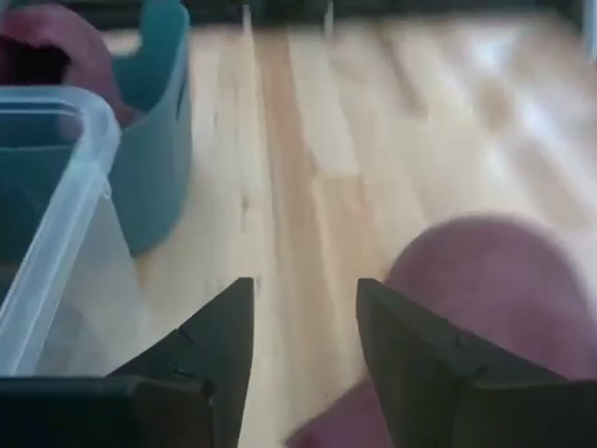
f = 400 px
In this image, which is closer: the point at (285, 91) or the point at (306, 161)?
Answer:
the point at (306, 161)
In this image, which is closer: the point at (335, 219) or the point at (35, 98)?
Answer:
the point at (35, 98)
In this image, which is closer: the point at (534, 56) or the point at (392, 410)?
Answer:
the point at (392, 410)
